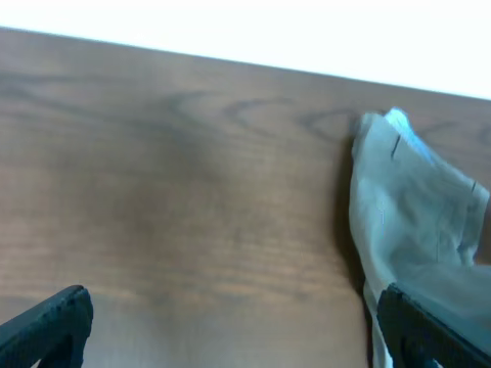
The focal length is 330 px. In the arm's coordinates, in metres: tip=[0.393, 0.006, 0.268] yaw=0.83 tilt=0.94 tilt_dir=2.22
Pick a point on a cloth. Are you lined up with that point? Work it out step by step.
Cloth: at (416, 200)
Where the gripper would land, going straight down: (169, 336)
Gap right in the picture: about 0.305 m
Gap up in the picture: about 0.168 m
Picture right, in the arm's axes = (cos(yaw), sin(yaw)) = (cos(0.83), sin(0.83)) = (0.675, 0.738)
Picture up, in the arm's axes = (-sin(yaw), cos(yaw)) = (-0.738, 0.675)
Move = gap right * picture right + gap up * picture up = 0.305 * (0.675, 0.738) + 0.168 * (-0.738, 0.675) = (0.082, 0.338) m
Target = tip + move = (0.393, 0.006) + (0.082, 0.338) = (0.475, 0.344) m
Distance to move = sqrt(0.082^2 + 0.338^2) = 0.348 m
Lined up (within 0.02 m)? 0.348 >= 0.02, so no
